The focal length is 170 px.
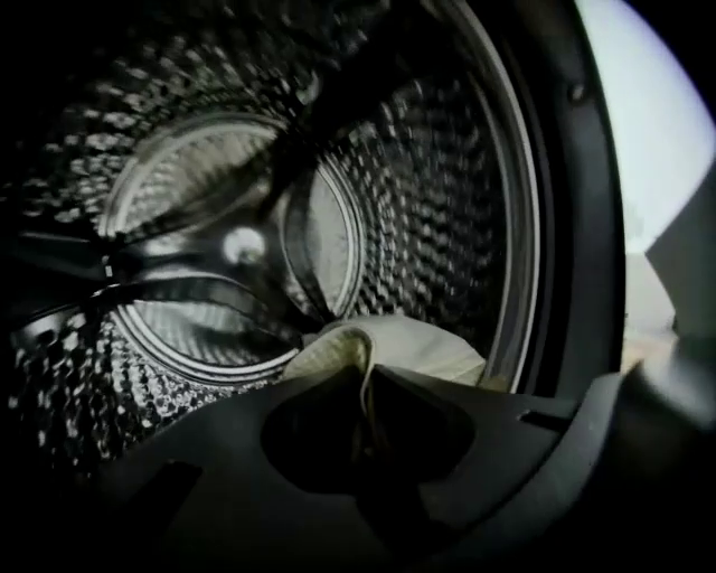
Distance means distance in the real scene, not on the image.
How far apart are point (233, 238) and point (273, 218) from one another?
0.293 feet

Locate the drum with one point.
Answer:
[448,224]

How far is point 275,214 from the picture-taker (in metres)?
0.309

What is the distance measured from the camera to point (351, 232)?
362 mm

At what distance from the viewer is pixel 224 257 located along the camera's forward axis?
10.60 inches

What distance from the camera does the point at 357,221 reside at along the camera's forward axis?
0.354 m

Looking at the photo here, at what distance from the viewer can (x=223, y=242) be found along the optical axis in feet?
0.860

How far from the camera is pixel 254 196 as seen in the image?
0.275 metres

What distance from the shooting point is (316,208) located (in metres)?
0.334

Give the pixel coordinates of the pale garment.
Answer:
(430, 346)

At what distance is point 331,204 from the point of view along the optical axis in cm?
34.0

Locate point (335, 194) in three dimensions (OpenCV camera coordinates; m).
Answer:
(-0.057, -0.192, 0.335)

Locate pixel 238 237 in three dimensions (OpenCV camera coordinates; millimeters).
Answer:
(-237, -88, 278)
